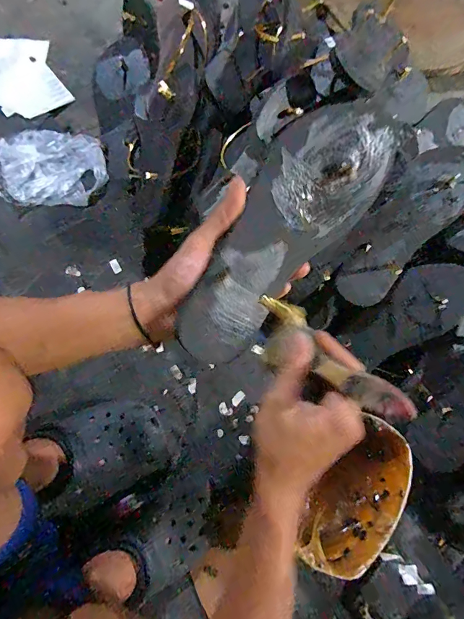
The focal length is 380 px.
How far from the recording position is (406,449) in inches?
19.36

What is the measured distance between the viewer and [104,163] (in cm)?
66.0

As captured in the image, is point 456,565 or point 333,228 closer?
point 333,228

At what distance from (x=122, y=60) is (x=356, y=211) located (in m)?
0.556

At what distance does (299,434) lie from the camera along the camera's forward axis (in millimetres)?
307

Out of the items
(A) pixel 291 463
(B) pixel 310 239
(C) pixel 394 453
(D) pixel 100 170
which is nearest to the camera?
(A) pixel 291 463

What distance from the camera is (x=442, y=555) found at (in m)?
0.508

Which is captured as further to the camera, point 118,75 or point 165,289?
point 118,75

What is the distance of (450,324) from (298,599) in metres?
0.420

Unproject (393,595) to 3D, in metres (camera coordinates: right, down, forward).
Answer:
(0.215, 0.381, 0.500)

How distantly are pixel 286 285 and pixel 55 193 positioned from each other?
490mm

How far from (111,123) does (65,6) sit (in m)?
0.315

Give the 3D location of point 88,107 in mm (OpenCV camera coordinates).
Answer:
(-259, -365, 704)

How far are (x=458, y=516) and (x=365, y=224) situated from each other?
0.409 m

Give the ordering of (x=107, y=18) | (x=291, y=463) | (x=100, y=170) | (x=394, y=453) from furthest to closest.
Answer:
1. (x=107, y=18)
2. (x=100, y=170)
3. (x=394, y=453)
4. (x=291, y=463)

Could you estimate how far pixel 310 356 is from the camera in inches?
12.66

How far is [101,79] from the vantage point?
67.9 centimetres

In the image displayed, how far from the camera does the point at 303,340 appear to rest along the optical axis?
12.85 inches

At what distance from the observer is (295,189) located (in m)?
0.317

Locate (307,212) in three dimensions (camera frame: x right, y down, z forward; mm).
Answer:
(64, -82, 326)

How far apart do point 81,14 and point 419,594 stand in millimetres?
1131

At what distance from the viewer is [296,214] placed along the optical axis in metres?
0.323

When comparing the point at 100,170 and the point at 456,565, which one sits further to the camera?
the point at 100,170
